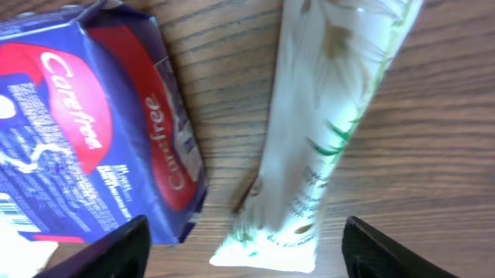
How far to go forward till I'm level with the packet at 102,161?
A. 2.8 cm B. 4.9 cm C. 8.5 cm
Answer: A. 2.8 cm
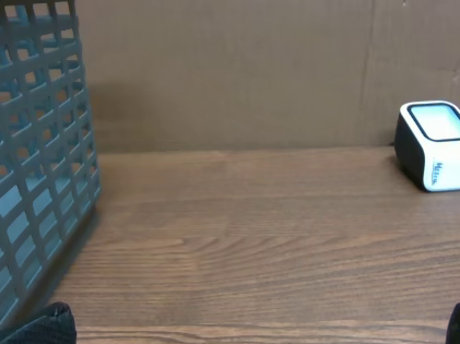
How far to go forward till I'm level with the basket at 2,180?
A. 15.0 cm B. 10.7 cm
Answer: A. 15.0 cm
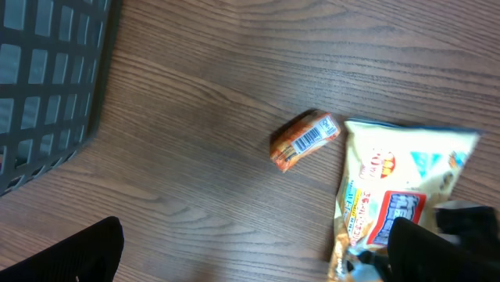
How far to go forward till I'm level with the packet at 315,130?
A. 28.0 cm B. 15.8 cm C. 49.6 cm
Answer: B. 15.8 cm
